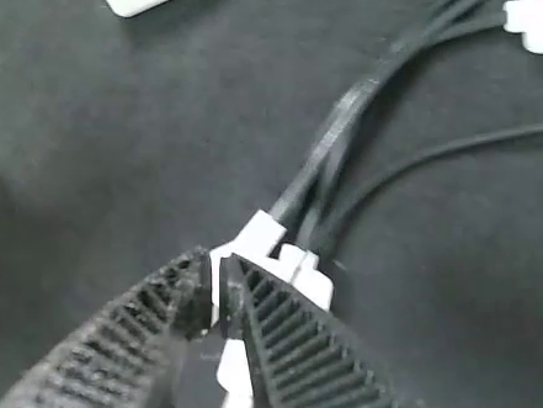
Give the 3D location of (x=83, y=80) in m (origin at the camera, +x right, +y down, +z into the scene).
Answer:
(-0.080, -0.053, 0.235)

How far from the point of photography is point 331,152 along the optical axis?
0.22 metres

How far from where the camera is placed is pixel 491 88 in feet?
0.72

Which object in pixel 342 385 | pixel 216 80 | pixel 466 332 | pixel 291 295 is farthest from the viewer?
pixel 216 80

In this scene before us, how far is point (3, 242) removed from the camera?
0.749ft

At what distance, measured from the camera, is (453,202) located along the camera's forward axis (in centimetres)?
21.6

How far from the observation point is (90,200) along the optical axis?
228 millimetres

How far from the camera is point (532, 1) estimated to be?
0.21m

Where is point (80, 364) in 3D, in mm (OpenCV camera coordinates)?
(-31, 26, 91)

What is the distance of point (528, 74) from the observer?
8.68 inches

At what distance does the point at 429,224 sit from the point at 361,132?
0.04 m

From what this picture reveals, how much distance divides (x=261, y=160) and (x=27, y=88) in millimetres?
107

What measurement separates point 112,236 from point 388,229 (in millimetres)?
110

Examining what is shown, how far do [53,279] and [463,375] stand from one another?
6.36 inches

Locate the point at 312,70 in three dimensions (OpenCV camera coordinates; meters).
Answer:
(0.017, -0.054, 0.228)

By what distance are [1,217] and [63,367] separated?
6.37 inches

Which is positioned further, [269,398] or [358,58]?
[358,58]

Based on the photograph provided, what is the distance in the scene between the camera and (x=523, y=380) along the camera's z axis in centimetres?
20.6

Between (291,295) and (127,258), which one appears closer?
(291,295)

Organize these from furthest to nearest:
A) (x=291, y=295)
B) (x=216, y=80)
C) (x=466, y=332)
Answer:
(x=216, y=80), (x=466, y=332), (x=291, y=295)

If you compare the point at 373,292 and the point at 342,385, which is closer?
the point at 342,385

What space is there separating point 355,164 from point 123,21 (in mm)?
116

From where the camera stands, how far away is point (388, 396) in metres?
0.09
